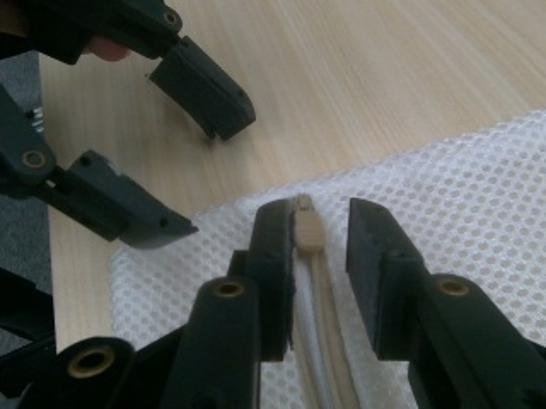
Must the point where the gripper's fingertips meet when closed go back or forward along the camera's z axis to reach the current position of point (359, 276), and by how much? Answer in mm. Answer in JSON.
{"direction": "back", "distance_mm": 28}

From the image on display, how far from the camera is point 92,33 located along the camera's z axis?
0.444 ft

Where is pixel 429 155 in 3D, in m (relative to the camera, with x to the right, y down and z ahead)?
(0.060, -0.019, 0.140)

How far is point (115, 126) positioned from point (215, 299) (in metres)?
0.151

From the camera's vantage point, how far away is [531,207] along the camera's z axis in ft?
0.406

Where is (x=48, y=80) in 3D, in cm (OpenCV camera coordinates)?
(-12.5, -6.9, 21.0)

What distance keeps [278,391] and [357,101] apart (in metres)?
0.119

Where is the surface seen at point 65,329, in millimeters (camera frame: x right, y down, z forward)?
(-83, 50, 151)

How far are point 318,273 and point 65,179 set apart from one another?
0.256ft

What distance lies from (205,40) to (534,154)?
16.1 centimetres

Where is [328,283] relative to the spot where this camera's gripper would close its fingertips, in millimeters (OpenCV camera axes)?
(6, 20, 13)

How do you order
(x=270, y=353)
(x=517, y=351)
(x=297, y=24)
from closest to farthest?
(x=517, y=351) < (x=270, y=353) < (x=297, y=24)

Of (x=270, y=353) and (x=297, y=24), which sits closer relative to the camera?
(x=270, y=353)

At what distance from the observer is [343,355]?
4.64 inches

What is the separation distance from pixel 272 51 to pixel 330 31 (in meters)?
0.030

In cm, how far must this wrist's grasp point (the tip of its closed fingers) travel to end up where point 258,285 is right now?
4.4

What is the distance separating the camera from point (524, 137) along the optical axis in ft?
0.440

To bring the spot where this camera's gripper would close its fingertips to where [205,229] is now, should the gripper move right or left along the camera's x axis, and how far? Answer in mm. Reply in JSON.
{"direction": "left", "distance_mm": 39}

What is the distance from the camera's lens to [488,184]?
13.0 centimetres

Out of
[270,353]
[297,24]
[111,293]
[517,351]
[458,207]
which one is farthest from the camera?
[297,24]

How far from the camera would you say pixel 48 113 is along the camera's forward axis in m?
0.200

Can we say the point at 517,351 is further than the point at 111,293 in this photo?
No

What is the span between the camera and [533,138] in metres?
0.133

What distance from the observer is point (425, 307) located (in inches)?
2.49

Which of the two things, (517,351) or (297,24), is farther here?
(297,24)

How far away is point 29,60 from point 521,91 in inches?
56.90

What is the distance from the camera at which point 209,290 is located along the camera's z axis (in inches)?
2.59
